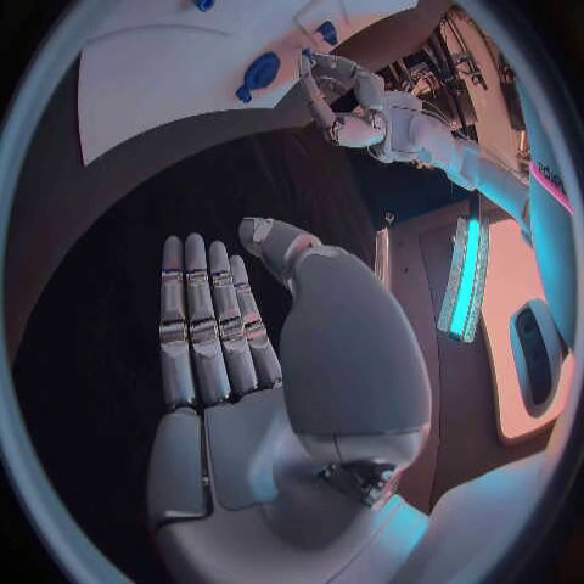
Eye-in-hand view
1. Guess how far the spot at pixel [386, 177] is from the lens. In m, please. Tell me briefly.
Looks like 2.17 meters.
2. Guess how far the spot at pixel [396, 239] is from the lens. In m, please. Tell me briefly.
Looks like 2.37 meters.
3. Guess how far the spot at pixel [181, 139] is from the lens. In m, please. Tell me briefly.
Looks like 0.18 meters.
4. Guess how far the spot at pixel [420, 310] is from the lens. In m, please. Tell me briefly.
Looks like 1.66 meters.
